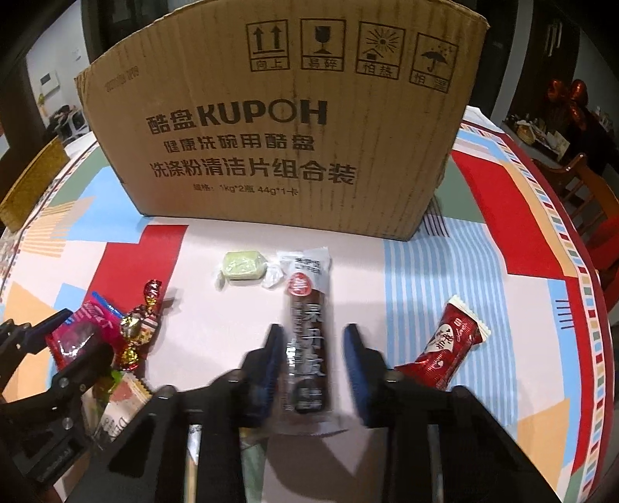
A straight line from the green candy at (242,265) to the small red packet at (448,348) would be 13 centimeters long.
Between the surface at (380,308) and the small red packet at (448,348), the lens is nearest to the small red packet at (448,348).
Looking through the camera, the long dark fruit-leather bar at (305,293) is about 12 centimeters away.
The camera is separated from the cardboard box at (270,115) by 9 centimeters.
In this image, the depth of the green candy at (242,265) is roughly 14 centimeters.
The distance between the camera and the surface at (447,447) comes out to 5 centimeters.
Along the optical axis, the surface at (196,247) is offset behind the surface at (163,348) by 4 centimeters.
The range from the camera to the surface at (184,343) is 12 centimeters.
